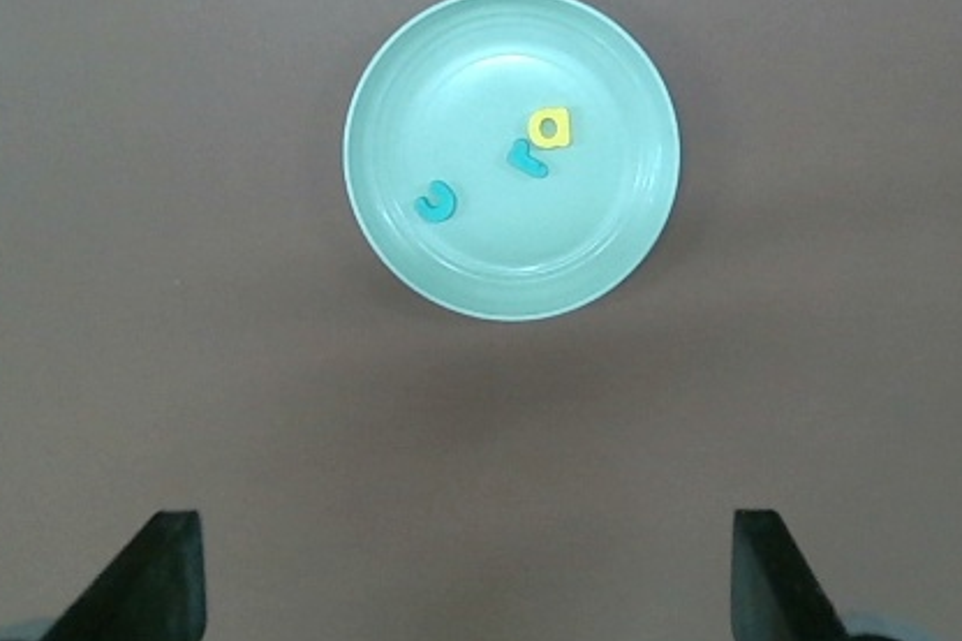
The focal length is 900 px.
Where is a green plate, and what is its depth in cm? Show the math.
Position in the image: (528, 244)
Edge pixels: (345, 155), (678, 155)
Size in pixels = 678 − 345 = 333 px
True size ≈ 19.6 cm
Depth = focal length × true size ÷ size in pixels = 900 × 19.6 ÷ 333 = 53.0 cm
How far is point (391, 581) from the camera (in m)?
0.593
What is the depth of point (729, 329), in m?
0.570
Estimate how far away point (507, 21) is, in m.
0.524
